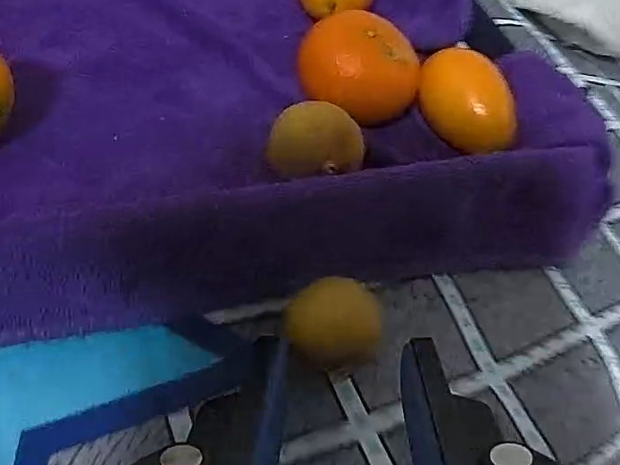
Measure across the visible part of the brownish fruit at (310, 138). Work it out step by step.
Physical span ≈ 2.7 cm
Edges: (266, 144), (362, 132)
Span in pixels = sqrt((362 - 266)^2 + (144 - 132)^2) = 97 px
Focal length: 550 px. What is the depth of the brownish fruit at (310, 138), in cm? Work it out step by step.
Distance from the camera = focal length * physical span / span in pixels = 550 * 2.7 / 97 = 15.3 cm
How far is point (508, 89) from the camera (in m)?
0.185
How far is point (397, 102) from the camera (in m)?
0.179
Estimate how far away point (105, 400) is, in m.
0.115
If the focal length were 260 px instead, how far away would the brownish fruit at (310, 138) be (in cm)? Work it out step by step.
Distance from the camera = focal length * physical span / span in pixels = 260 * 2.7 / 97 = 7.2 cm
